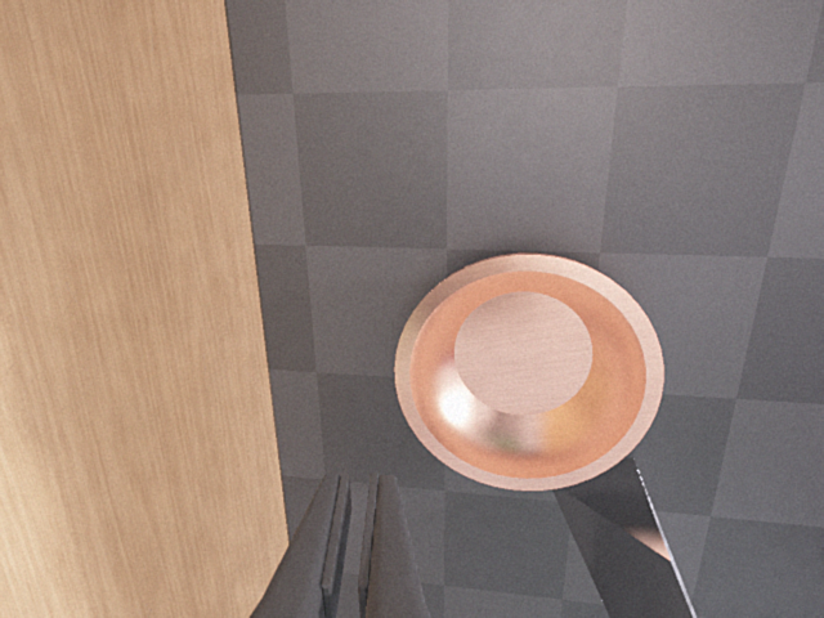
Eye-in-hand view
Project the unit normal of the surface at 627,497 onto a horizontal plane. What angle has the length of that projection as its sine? 90°
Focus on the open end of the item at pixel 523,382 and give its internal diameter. 73 millimetres
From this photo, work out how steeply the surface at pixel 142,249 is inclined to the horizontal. 90°
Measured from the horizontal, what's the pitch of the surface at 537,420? 38°
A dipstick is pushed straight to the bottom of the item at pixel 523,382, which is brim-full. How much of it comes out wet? 20 millimetres
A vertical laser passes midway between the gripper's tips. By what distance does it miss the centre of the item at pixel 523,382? 40 millimetres
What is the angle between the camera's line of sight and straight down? 22°
